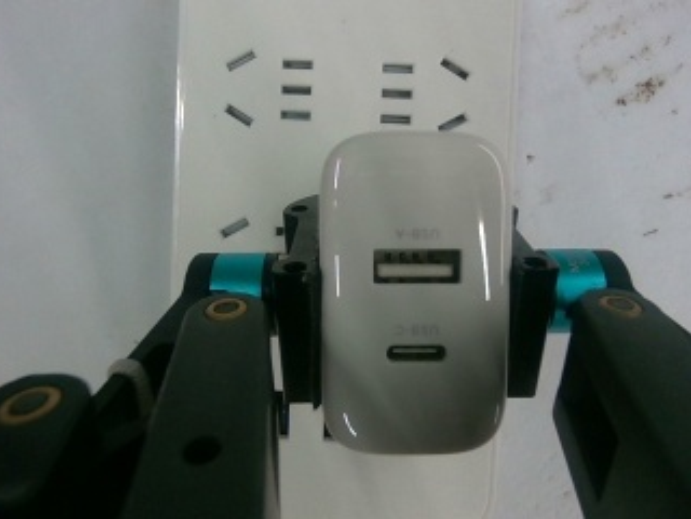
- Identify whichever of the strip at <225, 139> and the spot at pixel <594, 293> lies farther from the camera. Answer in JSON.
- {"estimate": "strip at <225, 139>"}
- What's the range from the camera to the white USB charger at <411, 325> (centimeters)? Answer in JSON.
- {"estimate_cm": 8.7}
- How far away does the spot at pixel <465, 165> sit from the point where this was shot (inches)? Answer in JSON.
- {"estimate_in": 3.3}
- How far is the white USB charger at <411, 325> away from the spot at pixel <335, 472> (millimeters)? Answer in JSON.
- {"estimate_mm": 58}
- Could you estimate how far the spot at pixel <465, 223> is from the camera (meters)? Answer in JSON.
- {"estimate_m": 0.085}
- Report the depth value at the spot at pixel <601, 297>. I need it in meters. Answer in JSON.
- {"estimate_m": 0.078}
